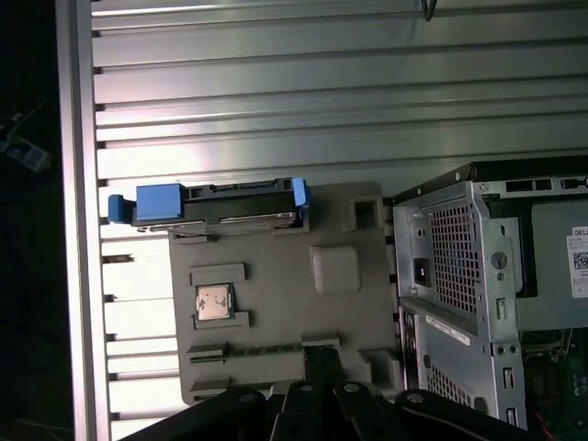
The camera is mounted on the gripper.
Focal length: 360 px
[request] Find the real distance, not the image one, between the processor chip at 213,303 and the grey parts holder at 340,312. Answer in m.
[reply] 0.13 meters
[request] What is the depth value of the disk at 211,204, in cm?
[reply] 22 centimeters
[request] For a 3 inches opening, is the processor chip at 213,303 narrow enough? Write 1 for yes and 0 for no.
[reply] 1
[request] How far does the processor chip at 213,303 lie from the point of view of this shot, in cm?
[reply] 35 centimeters
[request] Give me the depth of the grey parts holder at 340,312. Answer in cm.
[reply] 36 centimeters
